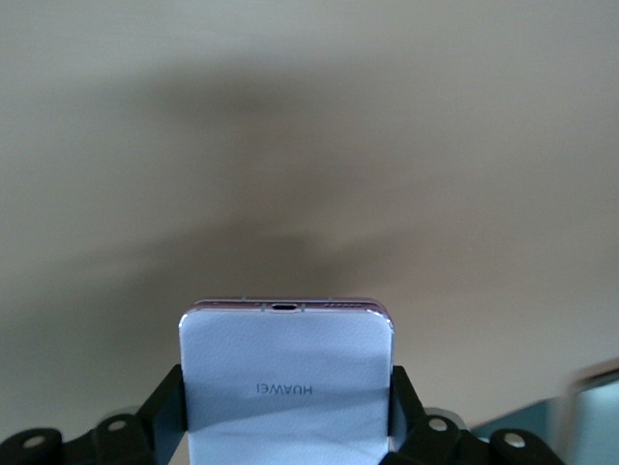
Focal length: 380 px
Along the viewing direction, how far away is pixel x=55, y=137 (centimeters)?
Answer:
around 18.8 centimeters
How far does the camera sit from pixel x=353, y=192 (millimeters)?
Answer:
around 232 millimeters
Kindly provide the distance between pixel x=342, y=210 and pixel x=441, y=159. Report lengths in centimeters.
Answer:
around 6.9 centimeters
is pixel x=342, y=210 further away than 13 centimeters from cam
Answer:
yep
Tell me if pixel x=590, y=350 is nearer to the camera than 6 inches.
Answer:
nope
